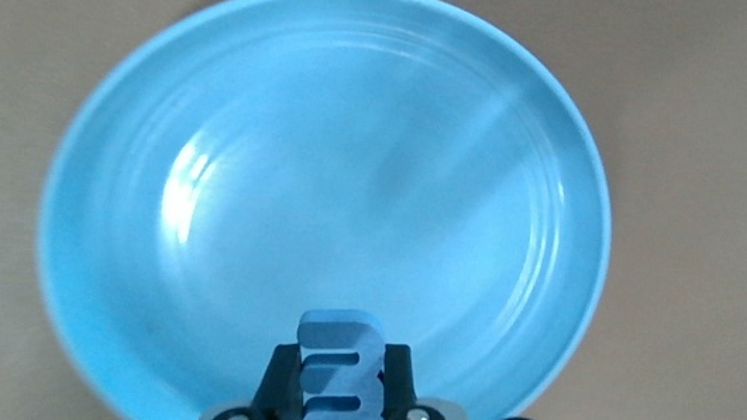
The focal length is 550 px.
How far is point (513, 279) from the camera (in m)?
0.22
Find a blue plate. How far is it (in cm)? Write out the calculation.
Pixel: (344, 150)
Endpoints: (40, 216), (609, 202)
Apparent span = √((609 - 40)² + (216 - 202)²) = 569 px
Physical span ≈ 18.8 cm
Depth = focal length · physical span / apparent span = 550 · 18.8 / 569 = 18.2 cm
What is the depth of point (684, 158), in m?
0.21
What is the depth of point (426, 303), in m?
0.22
